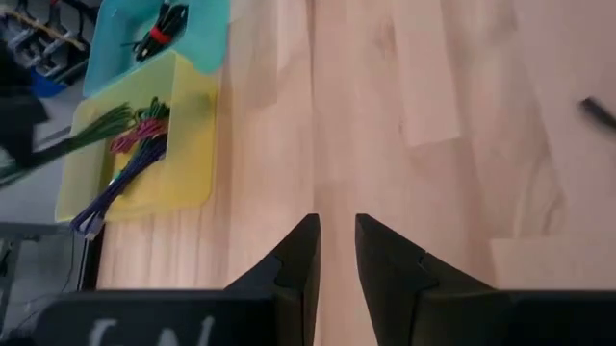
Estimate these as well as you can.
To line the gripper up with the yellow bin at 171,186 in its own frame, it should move 16 cm left and 7 cm down.
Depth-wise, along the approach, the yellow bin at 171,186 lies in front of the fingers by 20 cm.
